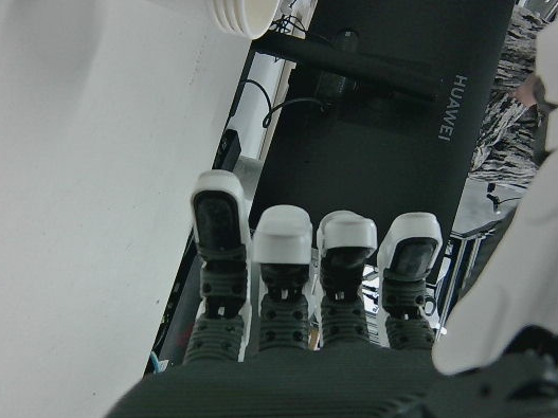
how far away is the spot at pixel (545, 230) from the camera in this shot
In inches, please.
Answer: The distance from the camera to the spot at pixel (545, 230) is 3.6 in.
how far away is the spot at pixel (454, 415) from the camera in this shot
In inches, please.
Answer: The distance from the camera to the spot at pixel (454, 415) is 3.0 in.
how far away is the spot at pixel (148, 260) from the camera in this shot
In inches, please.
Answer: The distance from the camera to the spot at pixel (148, 260) is 20.9 in.
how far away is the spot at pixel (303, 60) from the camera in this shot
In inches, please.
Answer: The distance from the camera to the spot at pixel (303, 60) is 28.3 in.
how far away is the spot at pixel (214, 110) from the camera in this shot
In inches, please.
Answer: The distance from the camera to the spot at pixel (214, 110) is 23.0 in.
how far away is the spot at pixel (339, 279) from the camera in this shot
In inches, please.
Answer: The distance from the camera to the spot at pixel (339, 279) is 7.8 in.
